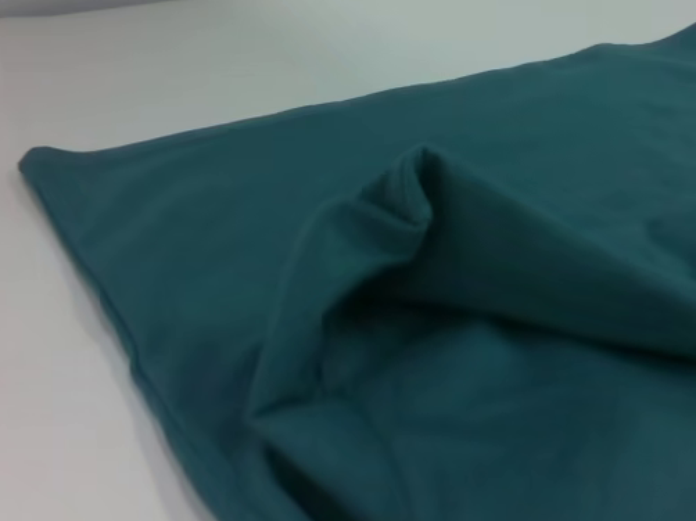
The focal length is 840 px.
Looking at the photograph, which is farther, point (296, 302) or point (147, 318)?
point (147, 318)

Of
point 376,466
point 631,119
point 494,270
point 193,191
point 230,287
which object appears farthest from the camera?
point 631,119

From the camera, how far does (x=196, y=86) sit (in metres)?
0.619

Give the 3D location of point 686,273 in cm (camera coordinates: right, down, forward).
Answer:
(14.4, 0.6, 35.9)

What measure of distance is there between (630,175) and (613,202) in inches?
1.46

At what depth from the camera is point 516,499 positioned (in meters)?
0.245

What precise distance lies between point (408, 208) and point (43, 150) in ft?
0.946

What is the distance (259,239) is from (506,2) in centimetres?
51.5

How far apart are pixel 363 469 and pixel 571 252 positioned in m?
0.104

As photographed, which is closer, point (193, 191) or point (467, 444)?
point (467, 444)

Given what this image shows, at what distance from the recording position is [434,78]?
2.019 ft

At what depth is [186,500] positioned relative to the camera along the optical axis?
0.857 feet

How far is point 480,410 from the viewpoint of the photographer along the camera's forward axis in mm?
284

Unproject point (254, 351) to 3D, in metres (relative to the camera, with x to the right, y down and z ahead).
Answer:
(-0.035, 0.034, 0.320)

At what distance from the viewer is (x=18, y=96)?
61.0 centimetres

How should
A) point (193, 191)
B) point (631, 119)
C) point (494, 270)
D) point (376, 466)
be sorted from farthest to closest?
point (631, 119)
point (193, 191)
point (494, 270)
point (376, 466)

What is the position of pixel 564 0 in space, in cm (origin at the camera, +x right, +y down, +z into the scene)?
(20.8, -25.0, 80.9)

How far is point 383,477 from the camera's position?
0.253m

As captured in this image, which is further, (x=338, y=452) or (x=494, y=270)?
(x=494, y=270)

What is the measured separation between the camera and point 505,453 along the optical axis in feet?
0.864

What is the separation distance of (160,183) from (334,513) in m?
0.263

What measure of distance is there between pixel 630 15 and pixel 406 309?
53.2 centimetres

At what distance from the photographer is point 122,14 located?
82.1 centimetres
